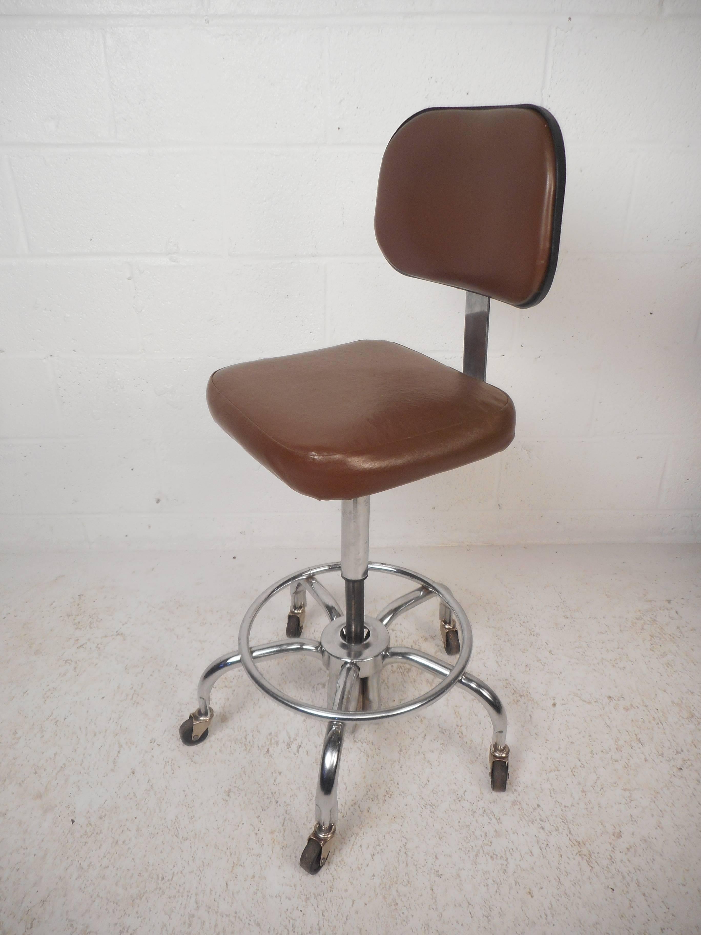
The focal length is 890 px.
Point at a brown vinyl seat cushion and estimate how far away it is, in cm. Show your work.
Pixel: (358, 417)
Endpoints: (209, 409), (512, 423)
Apparent size = sqrt((512 - 209)^2 + (423 - 409)^2) = 303 px
Physical size: about 48.3 cm
Depth = focal length * physical size / apparent size = 890 * 48.3 / 303 = 141.9 cm
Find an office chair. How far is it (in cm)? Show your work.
Pixel: (399, 413)
Endpoints: (304, 868), (483, 110)
Apparent size = sqrt((483 - 304)^2 + (868 - 110)^2) = 779 px
Physical size: about 131.4 cm
Depth = focal length * physical size / apparent size = 890 * 131.4 / 779 = 150.1 cm
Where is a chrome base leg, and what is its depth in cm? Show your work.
Pixel: (329, 772)
Endpoints: (312, 873), (348, 664)
Apparent size = sqrt((348 - 312)^2 + (873 - 664)^2) = 212 px
Physical size: about 35.7 cm
Depth = focal length * physical size / apparent size = 890 * 35.7 / 212 = 149.9 cm
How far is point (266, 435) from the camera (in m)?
1.36
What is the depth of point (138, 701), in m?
1.84
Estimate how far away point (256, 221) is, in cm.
203.0
